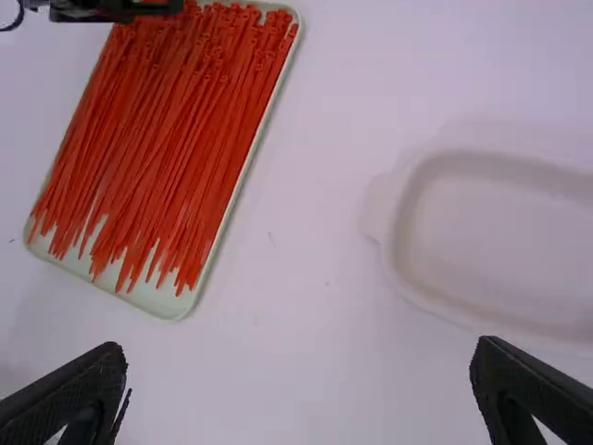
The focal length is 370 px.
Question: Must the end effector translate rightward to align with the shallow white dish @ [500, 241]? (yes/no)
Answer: yes

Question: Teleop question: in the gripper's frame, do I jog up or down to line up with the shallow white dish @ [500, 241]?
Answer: down

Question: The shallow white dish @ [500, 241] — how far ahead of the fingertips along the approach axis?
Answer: 8.2 inches

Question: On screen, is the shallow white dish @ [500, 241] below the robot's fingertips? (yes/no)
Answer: no

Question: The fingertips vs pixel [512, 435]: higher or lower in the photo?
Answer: higher

